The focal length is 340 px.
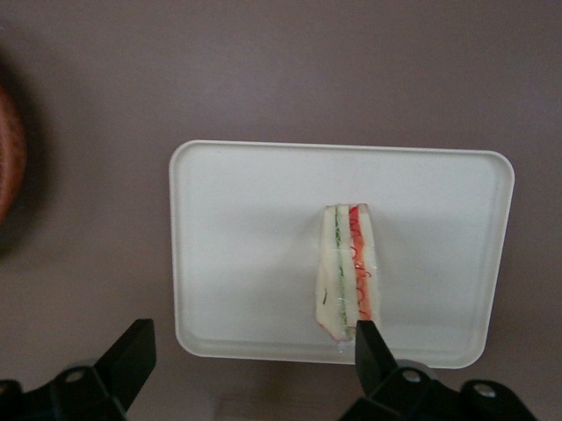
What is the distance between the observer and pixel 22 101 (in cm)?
37.7

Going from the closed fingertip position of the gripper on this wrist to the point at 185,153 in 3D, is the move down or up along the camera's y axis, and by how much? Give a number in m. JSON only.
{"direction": "up", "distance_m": 0.122}

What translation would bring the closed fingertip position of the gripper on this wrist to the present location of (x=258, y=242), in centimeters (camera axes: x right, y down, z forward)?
(-1.7, -2.0, 23.8)

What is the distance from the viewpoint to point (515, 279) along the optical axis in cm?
39.9

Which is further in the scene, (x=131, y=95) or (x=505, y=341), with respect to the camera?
(x=505, y=341)

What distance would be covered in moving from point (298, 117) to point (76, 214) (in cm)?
28.4

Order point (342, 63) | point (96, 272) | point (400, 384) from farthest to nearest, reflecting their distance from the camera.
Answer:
1. point (96, 272)
2. point (342, 63)
3. point (400, 384)

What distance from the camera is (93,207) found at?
0.401 meters

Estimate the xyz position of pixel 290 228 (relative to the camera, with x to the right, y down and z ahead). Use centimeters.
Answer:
(0.8, 1.6, 39.7)

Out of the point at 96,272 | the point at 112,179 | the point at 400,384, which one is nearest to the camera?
the point at 400,384

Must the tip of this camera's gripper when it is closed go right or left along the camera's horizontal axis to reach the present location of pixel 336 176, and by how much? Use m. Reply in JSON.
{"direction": "right", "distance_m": 0.072}

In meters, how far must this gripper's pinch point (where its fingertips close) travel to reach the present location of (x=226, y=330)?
0.286

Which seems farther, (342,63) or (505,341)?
(505,341)

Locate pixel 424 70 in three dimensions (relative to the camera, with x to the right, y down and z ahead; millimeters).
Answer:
(148, -152, 355)

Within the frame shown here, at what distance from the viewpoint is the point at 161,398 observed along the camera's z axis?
455mm

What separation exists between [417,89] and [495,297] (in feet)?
0.861

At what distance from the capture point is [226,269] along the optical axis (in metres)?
0.410

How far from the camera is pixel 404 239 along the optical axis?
0.394 m

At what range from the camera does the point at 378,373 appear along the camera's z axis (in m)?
0.113

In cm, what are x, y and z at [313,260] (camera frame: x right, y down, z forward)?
(3.5, 5.3, 40.4)

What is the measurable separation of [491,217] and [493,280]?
3.01 inches

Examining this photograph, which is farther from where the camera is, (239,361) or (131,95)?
(239,361)

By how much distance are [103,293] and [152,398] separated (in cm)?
16.0

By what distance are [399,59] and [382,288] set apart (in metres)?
0.256

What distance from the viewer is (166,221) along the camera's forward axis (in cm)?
40.1

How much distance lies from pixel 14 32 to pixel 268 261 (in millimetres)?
369

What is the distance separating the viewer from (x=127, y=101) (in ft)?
1.225
